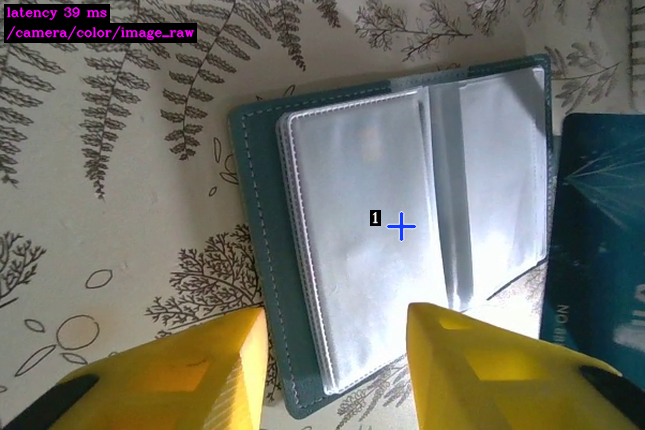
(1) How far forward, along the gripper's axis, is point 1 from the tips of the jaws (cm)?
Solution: 5.4 centimeters.
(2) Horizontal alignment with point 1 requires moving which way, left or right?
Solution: Right.
